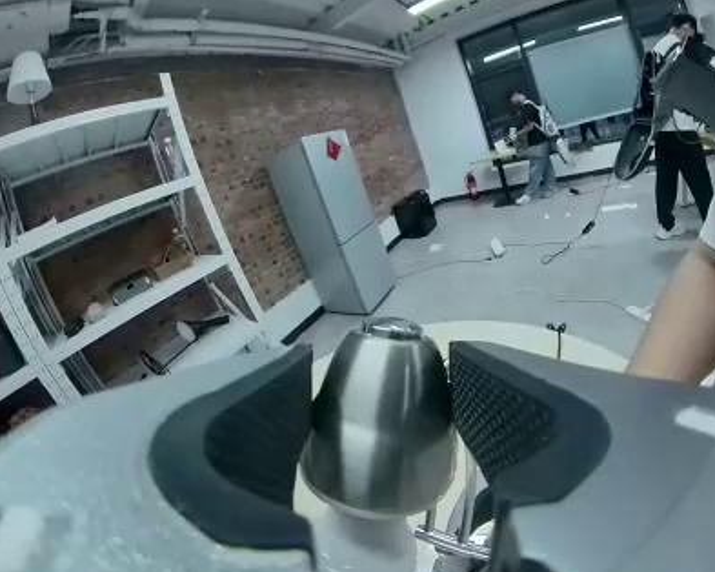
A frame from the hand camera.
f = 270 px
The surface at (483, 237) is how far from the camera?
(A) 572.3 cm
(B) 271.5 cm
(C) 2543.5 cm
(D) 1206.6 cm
(B) 271.5 cm
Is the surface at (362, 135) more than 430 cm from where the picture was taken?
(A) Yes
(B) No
(B) No
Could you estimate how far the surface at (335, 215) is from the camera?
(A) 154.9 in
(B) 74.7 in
(B) 74.7 in
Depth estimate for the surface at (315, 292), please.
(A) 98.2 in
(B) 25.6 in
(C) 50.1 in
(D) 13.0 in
(A) 98.2 in
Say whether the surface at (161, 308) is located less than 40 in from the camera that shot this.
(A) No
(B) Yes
(A) No
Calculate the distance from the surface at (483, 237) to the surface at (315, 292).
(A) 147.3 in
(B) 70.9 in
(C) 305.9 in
(B) 70.9 in
